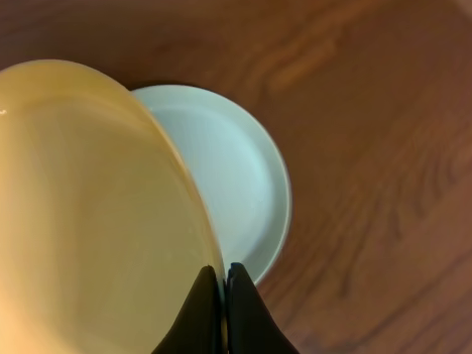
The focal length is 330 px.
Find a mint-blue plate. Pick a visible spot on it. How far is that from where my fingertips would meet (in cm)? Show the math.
Where the fingertips would meet: at (213, 291), depth: about 9.5 cm
Mint-blue plate: at (237, 172), depth: about 28.6 cm
Forward = object depth - fingertip depth = 28.6 - 9.5 = 19.1 cm
Right of the fingertips: about 2.1 cm
Down from the fingertips: about -3.3 cm
Total distance = sqrt(forward^2 + right^2 + down^2) = sqrt(19.1^2 + 2.1^2 + (-3.3)^2) = 19.5 cm
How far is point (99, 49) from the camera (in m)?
0.316
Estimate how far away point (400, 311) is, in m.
0.274
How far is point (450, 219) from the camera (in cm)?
30.5
